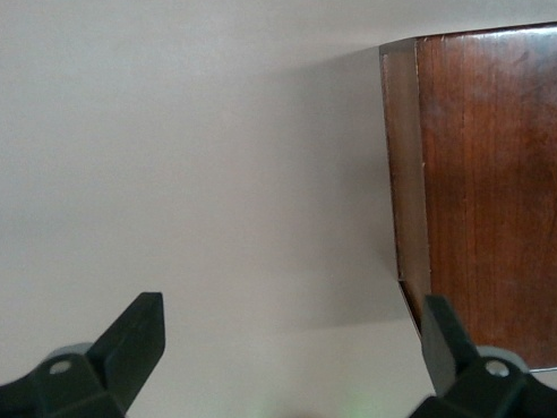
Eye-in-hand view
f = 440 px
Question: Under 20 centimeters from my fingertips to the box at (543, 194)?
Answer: no

